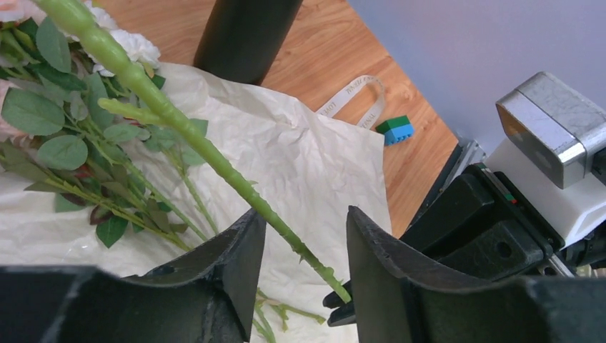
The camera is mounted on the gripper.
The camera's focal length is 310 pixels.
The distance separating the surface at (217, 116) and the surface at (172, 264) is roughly 36.9 cm.
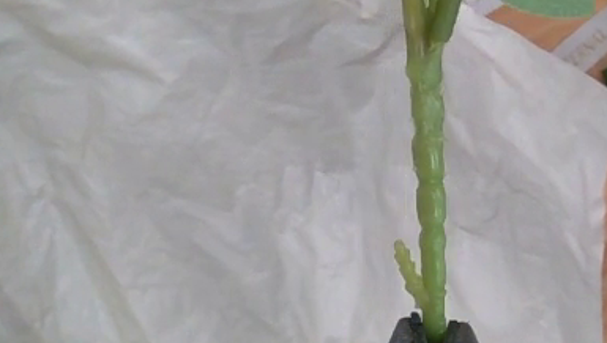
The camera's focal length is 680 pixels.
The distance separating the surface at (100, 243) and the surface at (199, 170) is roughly 4.9 cm.
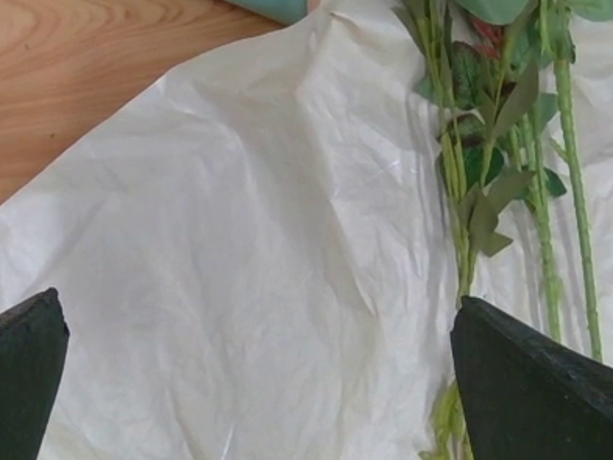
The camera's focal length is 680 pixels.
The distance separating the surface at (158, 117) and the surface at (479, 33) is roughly 17.0 cm.
